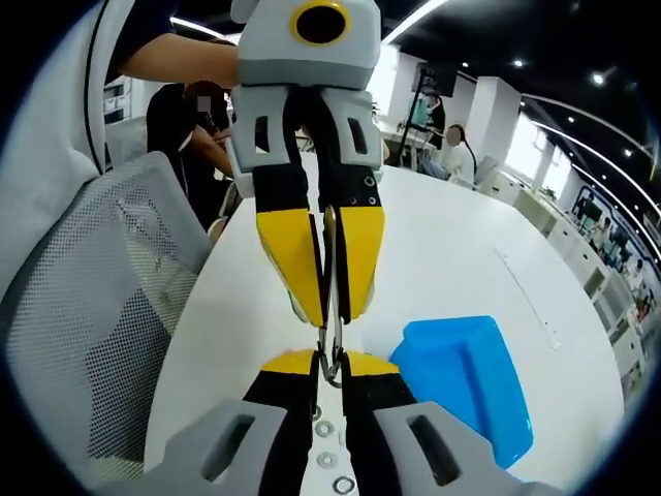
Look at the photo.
<question>I'd like the distance from the camera to pixel x=501, y=142. A rough figure will do. Don't use digits.</question>
<answer>two hundred eighty-two centimetres</answer>
<question>how far away is pixel x=400, y=76 from the camera in this shot
A rough figure will do. Don't use digits.</question>
<answer>two hundred ninety-five centimetres</answer>
<question>Need depth of pixel x=298, y=159 from the camera. A rough figure will do. Don't use digits.</question>
<answer>nine centimetres</answer>
<question>Between pixel x=151, y=331 and pixel x=255, y=259, which is nearer the lens?</question>
<answer>pixel x=151, y=331</answer>
<question>Find the distance between pixel x=416, y=138 and the camera. A rough figure will do. Don't use digits.</question>
<answer>one hundred ninety-two centimetres</answer>
<question>Is it more than 6 centimetres from the camera to pixel x=270, y=137?</question>
<answer>yes</answer>
